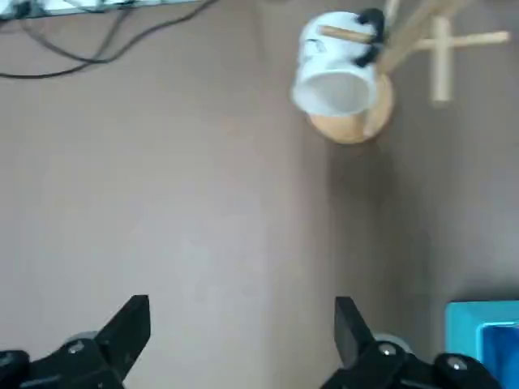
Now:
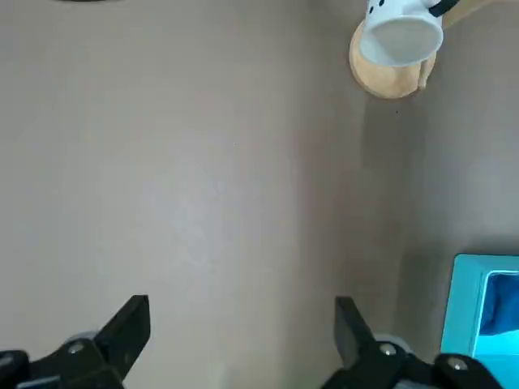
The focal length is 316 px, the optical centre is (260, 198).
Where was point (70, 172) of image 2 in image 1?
[30, 242]
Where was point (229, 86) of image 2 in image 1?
[185, 145]
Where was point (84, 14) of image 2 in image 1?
[42, 89]
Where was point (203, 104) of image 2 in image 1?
[161, 164]
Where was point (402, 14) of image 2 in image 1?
[327, 68]
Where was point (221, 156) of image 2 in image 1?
[183, 215]
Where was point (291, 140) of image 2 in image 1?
[253, 194]
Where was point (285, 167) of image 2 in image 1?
[249, 222]
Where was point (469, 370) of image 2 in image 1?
on the gripper
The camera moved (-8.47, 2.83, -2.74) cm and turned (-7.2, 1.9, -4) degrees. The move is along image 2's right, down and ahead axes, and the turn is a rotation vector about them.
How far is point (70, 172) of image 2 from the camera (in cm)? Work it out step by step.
Match in image 1: (30, 242)
Lens distortion: small
Without the rotation = (30, 242) rotated by (7.2, -1.9, 4) degrees = (14, 186)
Parallax in x = 14 - 70 = -56 px
Pixels from centre = 14 - 260 = -246 px
Depth = (focal length * move right - pixels from centre * move ahead) / parallax = (316 * (-8.47) - (-246) * (-2.74)) / (-56) = (-2676.52 - 674.04) / (-56) = -3350.56 / (-56) = 59.8 cm
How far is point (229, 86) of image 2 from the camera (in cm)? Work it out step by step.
Match in image 1: (185, 145)
Lens distortion: small
Without the rotation = (185, 145) rotated by (7.2, -1.9, 4) degrees = (177, 97)
Parallax in x = 177 - 229 = -52 px
Pixels from centre = 177 - 260 = -83 px
Depth = (focal length * move right - pixels from centre * move ahead) / parallax = (316 * (-8.47) - (-83) * (-2.74)) / (-52) = (-2676.52 - 227.42) / (-52) = -2903.94 / (-52) = 55.8 cm
